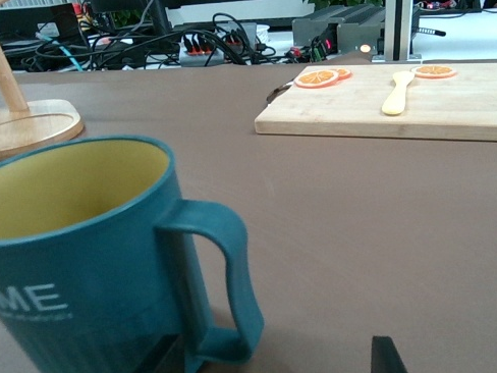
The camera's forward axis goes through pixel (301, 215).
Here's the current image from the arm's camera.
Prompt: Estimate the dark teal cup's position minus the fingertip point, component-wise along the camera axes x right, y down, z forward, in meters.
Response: [-0.057, -0.046, -0.041]

